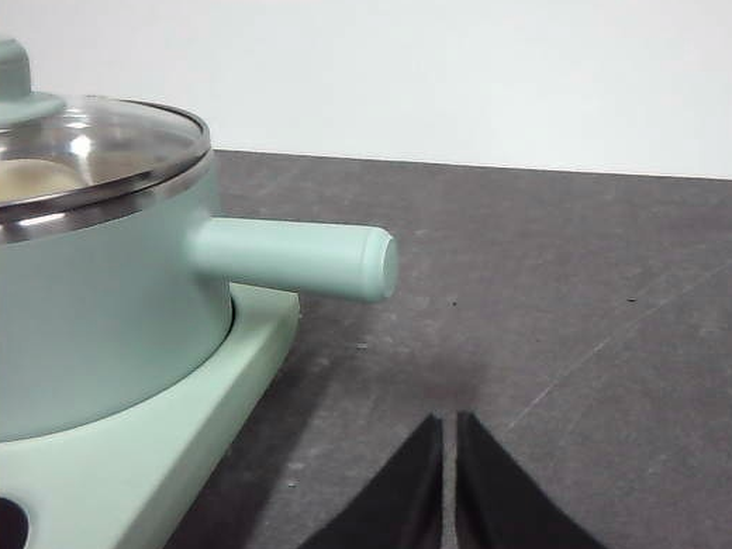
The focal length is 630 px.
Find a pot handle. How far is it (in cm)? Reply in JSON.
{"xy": [342, 261], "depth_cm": 24.9}
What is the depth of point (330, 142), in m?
0.738
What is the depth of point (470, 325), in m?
0.424
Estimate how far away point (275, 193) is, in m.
0.631
